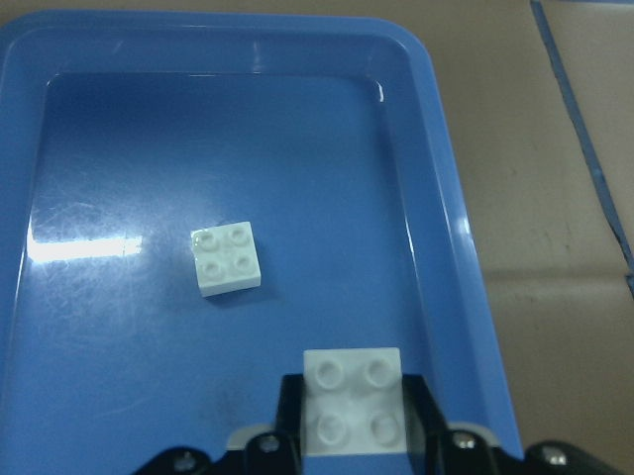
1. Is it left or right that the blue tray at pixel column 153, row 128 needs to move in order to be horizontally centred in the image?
right
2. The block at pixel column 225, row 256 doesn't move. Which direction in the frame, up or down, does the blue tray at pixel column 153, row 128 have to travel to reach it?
down
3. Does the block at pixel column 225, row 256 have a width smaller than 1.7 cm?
no
